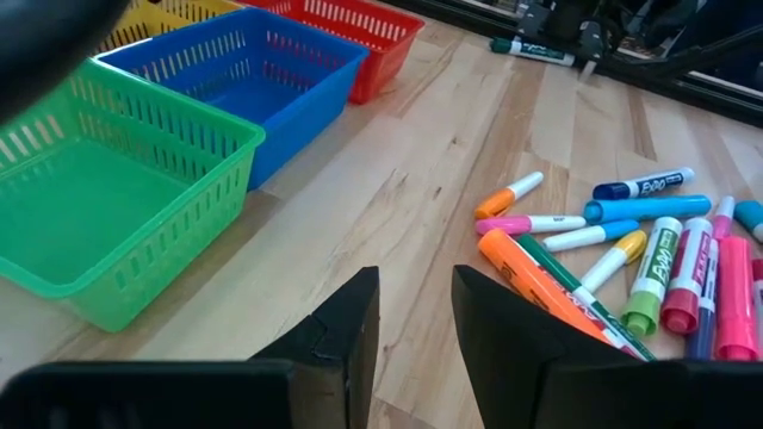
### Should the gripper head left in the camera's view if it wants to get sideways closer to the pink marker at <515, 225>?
No

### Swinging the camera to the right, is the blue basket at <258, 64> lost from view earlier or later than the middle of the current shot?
Earlier

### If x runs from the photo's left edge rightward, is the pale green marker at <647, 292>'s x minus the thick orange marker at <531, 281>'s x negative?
No

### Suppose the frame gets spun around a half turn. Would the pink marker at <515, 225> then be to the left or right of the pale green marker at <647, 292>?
Right

